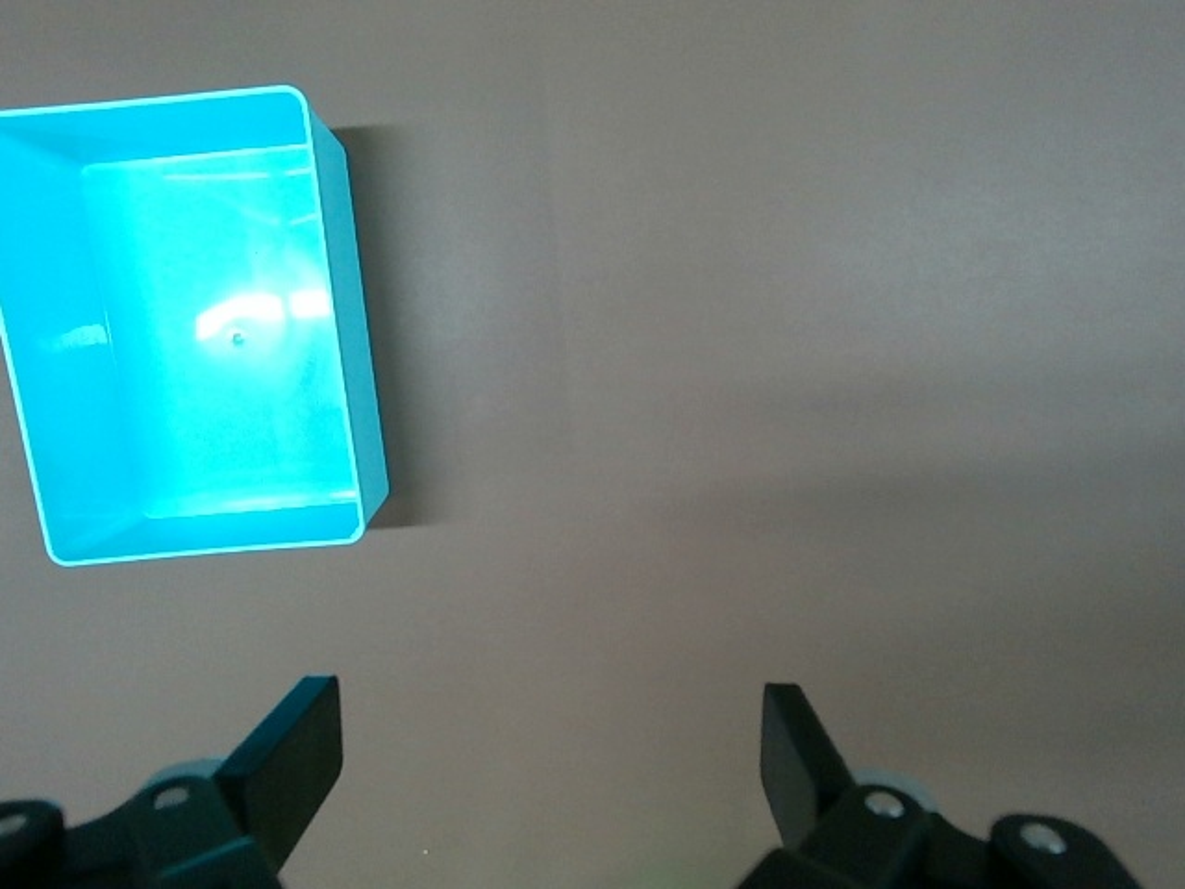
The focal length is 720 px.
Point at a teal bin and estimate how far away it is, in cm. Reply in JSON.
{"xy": [187, 343], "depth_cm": 60.6}
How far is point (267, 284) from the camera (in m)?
0.599
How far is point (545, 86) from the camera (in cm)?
57.4
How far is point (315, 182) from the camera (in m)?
0.495
